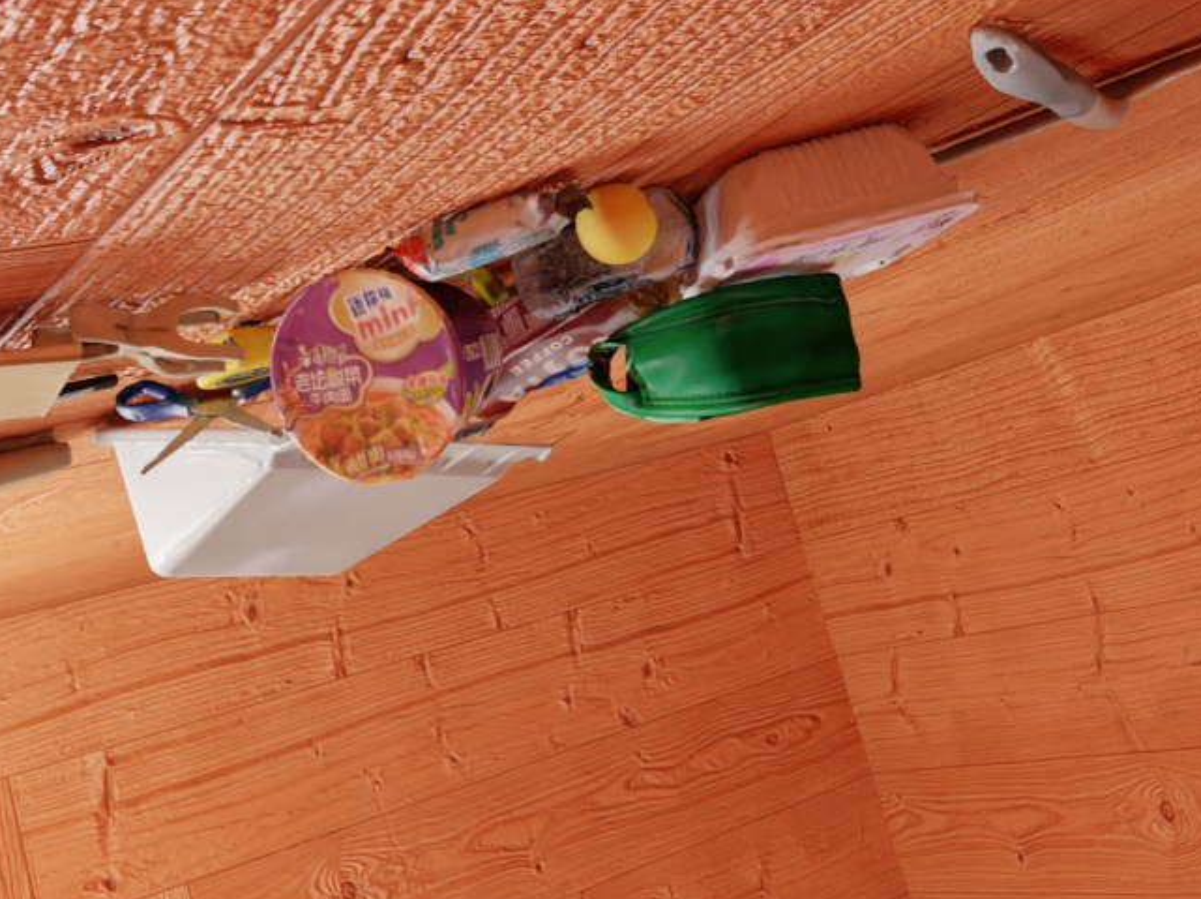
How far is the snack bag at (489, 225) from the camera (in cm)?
82.5
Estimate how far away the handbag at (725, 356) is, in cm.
94.2
